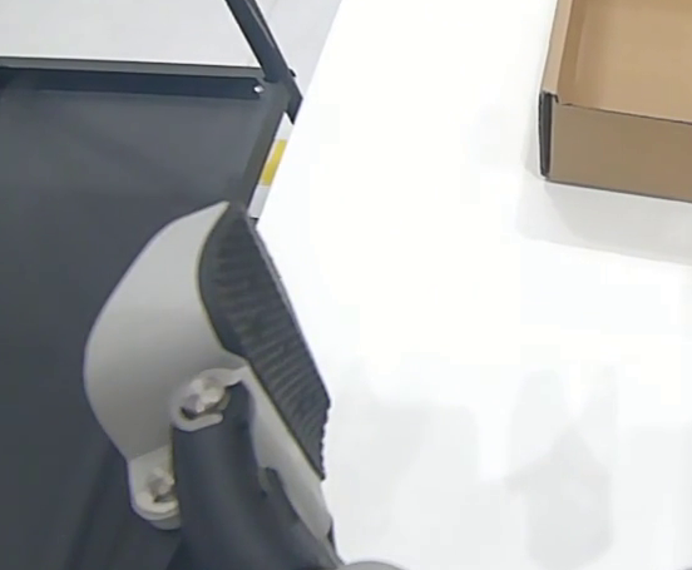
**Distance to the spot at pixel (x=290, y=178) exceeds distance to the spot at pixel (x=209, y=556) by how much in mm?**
About 271 millimeters

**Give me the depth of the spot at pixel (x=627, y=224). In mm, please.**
About 288 millimeters

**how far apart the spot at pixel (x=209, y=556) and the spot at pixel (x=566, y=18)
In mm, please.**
About 273 millimeters

